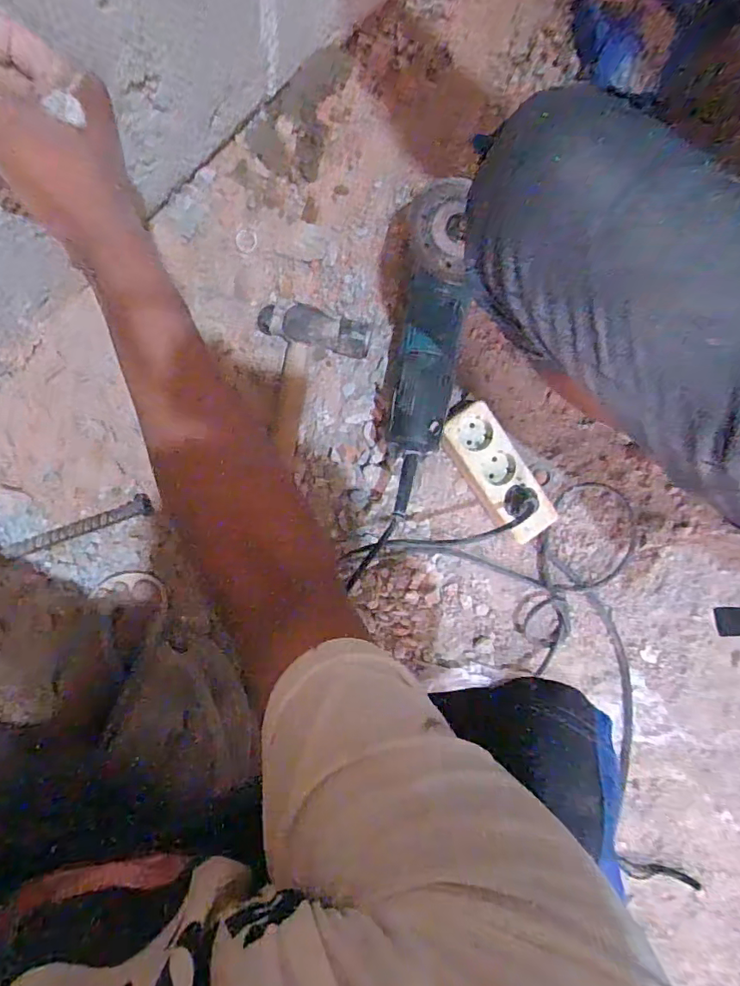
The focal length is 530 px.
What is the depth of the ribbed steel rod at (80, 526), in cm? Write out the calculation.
Edge pixels: (0, 553), (151, 502)
True span ≈ 18.3 cm
Apparent span = √((151 - 0)² + (553 - 502)²) = 159 px
Depth = focal length · true span / apparent span = 530 · 18.3 / 159 = 61.0 cm
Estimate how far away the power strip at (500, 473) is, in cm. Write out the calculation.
Edge pixels: (456, 412), (537, 536)
True span ≈ 16.4 cm
Apparent span = √((537 - 456)² + (536 - 412)²) = 148 px
Depth = focal length · true span / apparent span = 530 · 16.4 / 148 = 58.7 cm
